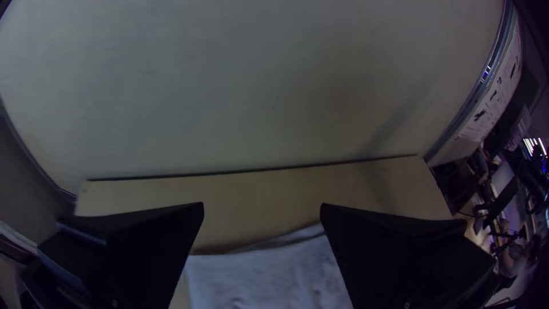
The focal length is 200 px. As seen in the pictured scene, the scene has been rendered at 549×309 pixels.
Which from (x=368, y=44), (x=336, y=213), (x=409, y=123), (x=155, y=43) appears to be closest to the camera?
(x=336, y=213)

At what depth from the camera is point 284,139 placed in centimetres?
44.1

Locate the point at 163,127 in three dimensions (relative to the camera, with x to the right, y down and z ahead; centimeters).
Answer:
(-18.8, -5.6, 34.3)

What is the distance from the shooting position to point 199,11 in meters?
0.206

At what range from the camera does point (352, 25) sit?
257 millimetres

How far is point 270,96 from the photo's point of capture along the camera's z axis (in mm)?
348

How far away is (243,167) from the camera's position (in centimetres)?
49.2

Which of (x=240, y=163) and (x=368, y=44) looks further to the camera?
(x=240, y=163)

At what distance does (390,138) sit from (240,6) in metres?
0.563

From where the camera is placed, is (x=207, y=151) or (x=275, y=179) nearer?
(x=207, y=151)

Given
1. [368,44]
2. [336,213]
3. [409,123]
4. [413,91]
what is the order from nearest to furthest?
[336,213], [368,44], [413,91], [409,123]

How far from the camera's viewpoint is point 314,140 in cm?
46.5

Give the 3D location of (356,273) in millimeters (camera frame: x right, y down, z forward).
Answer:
(39, 49, 65)

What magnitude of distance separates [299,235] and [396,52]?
1.482 feet

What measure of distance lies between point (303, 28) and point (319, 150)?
0.313 meters

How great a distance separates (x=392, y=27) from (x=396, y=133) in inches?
14.26

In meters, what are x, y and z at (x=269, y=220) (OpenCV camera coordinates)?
(0.016, 0.140, 0.420)

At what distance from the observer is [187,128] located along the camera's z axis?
14.19 inches

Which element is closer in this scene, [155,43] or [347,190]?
[155,43]

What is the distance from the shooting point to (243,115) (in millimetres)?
369

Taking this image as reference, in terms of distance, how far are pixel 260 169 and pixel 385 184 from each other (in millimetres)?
409

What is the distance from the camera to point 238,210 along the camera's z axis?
42.3cm

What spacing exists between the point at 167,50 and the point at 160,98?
89mm
